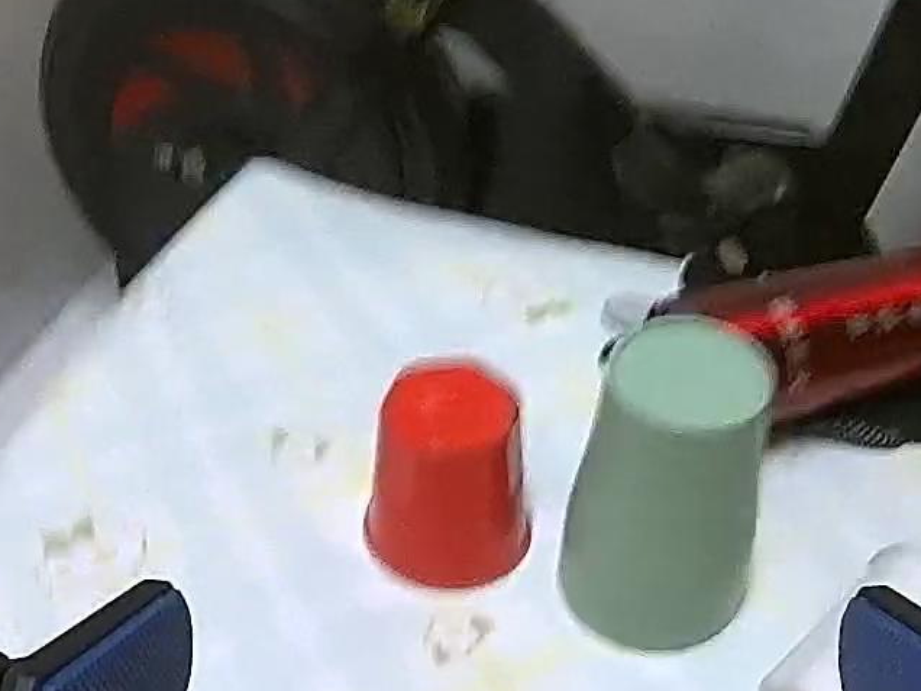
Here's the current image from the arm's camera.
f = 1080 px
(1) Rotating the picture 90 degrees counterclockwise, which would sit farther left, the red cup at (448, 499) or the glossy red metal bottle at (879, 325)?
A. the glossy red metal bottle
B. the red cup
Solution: A
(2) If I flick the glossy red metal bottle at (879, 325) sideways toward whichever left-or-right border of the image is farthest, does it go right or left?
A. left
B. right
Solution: A
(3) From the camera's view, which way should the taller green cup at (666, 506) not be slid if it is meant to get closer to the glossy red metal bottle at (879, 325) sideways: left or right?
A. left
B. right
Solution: A
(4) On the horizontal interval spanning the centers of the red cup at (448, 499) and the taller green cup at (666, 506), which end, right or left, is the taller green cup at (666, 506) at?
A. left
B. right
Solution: B
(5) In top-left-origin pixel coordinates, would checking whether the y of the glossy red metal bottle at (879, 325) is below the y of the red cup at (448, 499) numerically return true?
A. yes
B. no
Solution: A
